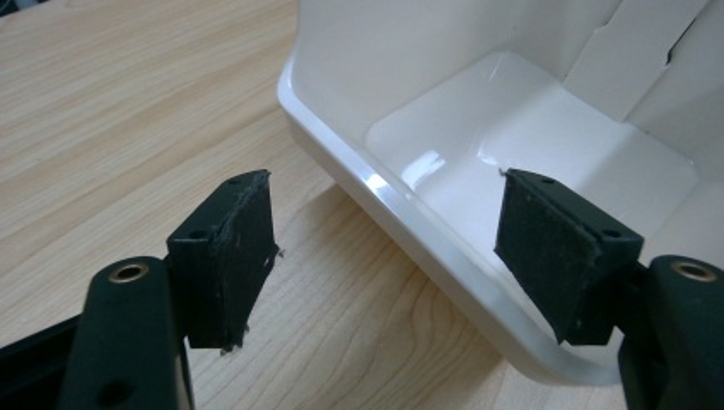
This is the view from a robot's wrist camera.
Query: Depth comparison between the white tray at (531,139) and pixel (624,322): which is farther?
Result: white tray at (531,139)
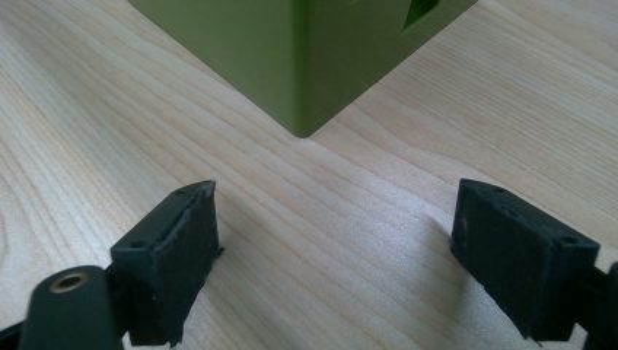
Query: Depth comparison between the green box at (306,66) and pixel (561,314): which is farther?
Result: green box at (306,66)
